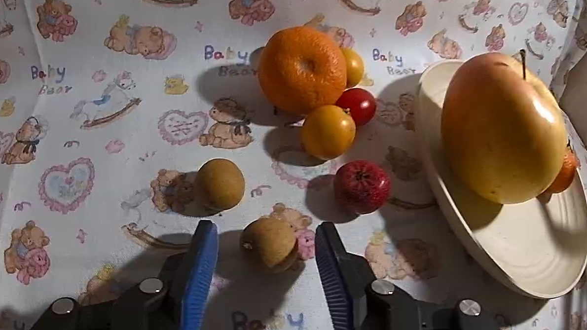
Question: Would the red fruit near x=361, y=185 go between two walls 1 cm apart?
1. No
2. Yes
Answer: 1.

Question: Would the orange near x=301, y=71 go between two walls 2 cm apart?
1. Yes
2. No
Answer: 2.

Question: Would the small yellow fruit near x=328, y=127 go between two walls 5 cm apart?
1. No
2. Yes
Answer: 2.

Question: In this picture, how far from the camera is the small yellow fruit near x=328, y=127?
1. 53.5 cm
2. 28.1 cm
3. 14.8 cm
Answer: 3.

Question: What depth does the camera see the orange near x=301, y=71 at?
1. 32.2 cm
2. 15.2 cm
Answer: 2.

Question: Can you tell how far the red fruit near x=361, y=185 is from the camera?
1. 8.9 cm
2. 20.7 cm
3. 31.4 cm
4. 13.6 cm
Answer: 4.

